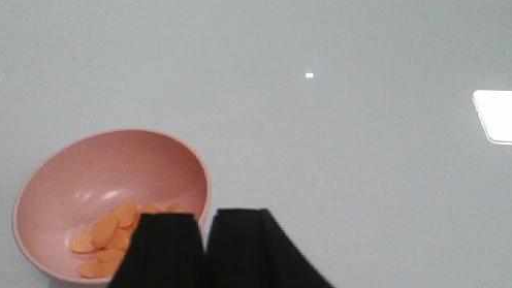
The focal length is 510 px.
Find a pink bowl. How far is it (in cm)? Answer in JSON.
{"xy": [107, 169], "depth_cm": 40.3}
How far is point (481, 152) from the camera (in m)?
0.423
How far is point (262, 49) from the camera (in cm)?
56.9
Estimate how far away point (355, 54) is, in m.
0.545
